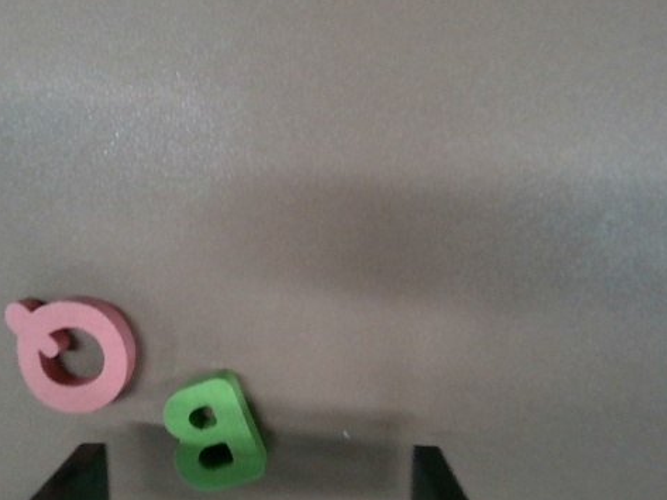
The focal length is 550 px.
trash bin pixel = Not in view.
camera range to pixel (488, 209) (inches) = 5.9
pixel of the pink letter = (74, 352)
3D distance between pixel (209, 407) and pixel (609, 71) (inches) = 5.5
